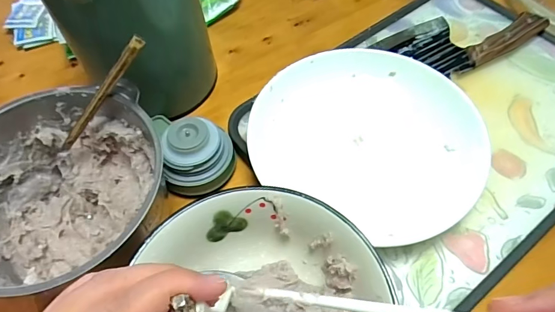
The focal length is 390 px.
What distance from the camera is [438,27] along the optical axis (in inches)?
18.87

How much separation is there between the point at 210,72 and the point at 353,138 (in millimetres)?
188

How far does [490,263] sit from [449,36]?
0.898 ft

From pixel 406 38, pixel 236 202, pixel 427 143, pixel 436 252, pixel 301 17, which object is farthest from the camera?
pixel 301 17

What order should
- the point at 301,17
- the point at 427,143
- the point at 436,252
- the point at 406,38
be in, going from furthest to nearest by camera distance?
the point at 301,17
the point at 406,38
the point at 427,143
the point at 436,252

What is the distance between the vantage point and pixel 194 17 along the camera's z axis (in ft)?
1.341

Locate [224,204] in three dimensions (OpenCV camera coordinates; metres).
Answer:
(-0.042, 0.038, 0.309)

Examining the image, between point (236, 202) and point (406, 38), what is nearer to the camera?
point (236, 202)

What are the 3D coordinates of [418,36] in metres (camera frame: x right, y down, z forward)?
(0.170, -0.144, 0.475)

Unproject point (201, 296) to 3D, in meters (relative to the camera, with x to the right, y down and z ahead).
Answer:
(-0.032, 0.059, 0.166)

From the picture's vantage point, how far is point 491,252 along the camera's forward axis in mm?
339

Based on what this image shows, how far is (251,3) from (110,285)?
0.475 metres

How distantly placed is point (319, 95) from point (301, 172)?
0.100 meters

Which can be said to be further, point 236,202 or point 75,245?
point 75,245

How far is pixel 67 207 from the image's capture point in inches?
13.85

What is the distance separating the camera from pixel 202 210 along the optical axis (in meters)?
0.305

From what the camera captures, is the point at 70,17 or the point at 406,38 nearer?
the point at 70,17

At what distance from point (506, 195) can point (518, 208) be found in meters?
0.015

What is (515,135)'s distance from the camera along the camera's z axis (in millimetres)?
403

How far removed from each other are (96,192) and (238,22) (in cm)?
29.3

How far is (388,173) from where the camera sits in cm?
37.2

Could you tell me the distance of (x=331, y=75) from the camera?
42.9 centimetres

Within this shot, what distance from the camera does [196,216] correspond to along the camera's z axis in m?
0.303
